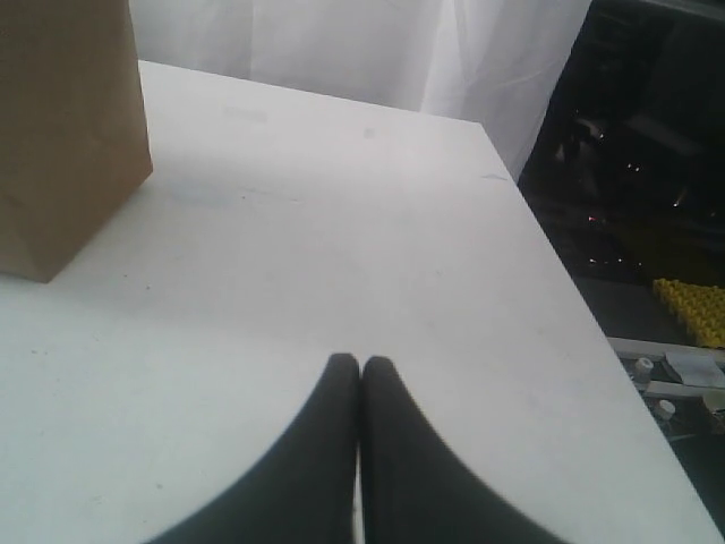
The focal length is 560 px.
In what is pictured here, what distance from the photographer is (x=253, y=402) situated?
31.1 centimetres

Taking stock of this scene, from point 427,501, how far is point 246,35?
29.98 inches

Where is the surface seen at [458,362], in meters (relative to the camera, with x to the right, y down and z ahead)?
(0.064, 0.075, 0.370)

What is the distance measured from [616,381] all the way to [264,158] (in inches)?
14.20

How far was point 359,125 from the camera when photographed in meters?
0.661

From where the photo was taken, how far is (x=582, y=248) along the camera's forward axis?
184.1cm

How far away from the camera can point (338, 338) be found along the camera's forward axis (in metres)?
0.365

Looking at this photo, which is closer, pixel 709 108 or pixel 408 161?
pixel 408 161

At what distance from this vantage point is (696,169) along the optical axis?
2460mm

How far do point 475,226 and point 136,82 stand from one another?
30.8 cm

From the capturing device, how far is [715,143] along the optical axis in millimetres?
2400

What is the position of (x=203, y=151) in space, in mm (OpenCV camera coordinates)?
(-150, -92, 531)

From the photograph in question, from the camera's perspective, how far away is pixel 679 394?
3.972 feet

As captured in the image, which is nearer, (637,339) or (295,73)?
(295,73)

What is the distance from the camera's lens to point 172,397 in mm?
303

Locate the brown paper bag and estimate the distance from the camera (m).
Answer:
(61, 125), 0.306 m

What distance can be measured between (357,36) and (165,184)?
15.65 inches

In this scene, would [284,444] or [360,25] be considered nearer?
[284,444]
